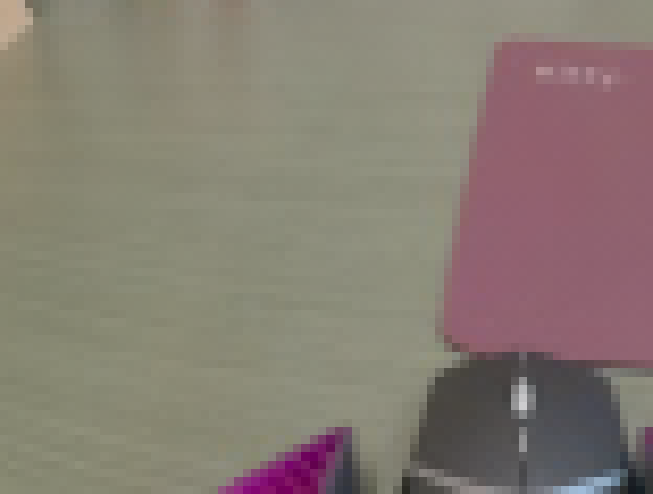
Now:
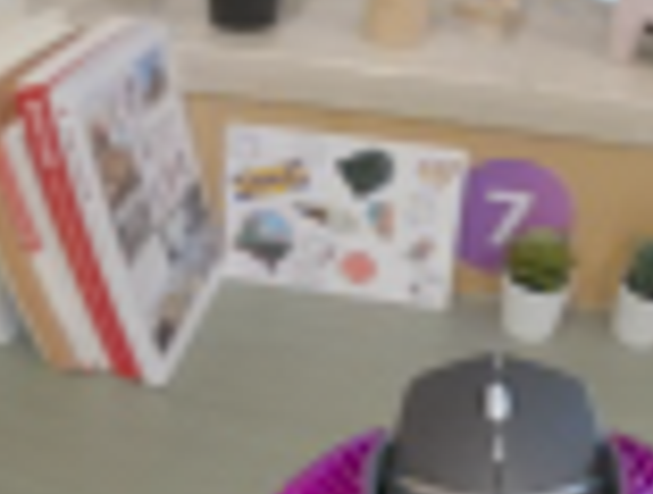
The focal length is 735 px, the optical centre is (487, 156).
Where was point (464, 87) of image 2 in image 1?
out of view
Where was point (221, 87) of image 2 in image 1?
out of view
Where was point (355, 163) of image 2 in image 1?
out of view
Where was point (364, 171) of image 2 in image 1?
out of view
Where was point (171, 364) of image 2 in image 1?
out of view
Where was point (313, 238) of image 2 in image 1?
out of view
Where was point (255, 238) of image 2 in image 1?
out of view
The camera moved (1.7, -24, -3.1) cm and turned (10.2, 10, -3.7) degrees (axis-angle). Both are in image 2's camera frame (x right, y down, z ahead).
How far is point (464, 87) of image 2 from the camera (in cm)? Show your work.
Match in image 1: out of view, so can't triangulate
Estimated depth ~ 61.2 cm
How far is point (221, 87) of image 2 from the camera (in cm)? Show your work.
Match in image 1: out of view, so can't triangulate
Estimated depth ~ 60.4 cm
